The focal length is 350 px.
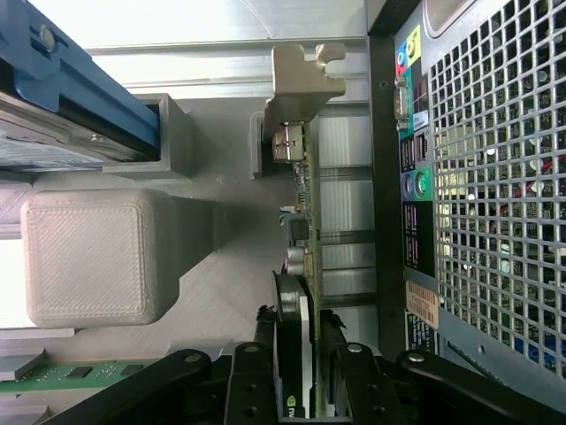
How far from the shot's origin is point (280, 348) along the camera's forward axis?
13.4 centimetres

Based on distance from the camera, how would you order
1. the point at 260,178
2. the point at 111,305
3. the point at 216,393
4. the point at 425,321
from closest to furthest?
the point at 111,305, the point at 216,393, the point at 425,321, the point at 260,178

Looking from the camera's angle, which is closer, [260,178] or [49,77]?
[49,77]

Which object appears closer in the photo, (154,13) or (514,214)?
(514,214)

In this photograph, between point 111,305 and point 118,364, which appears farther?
point 118,364

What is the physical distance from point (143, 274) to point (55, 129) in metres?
0.069

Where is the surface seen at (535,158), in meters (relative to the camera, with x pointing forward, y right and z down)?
(0.099, 0.073, -0.017)

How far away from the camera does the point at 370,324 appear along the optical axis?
218 millimetres

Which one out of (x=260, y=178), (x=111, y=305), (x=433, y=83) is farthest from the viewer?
(x=260, y=178)

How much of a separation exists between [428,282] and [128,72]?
20.9 cm

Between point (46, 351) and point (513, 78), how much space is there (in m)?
0.266

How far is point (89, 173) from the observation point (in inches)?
8.01

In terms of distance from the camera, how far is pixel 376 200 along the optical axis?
0.656 ft

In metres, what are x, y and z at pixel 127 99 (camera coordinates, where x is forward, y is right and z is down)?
(0.134, -0.060, -0.045)

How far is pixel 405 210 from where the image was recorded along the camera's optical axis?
0.194 m

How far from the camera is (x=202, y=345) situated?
0.212 metres

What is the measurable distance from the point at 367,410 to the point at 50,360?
21.1 cm

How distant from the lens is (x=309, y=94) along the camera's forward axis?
0.305 feet

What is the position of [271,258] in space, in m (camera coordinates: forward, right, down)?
(0.213, -0.007, 0.025)

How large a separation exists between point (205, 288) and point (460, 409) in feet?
0.512

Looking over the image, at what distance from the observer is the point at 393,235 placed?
0.200 m

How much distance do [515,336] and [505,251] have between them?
27 mm

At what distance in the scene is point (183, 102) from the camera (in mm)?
209
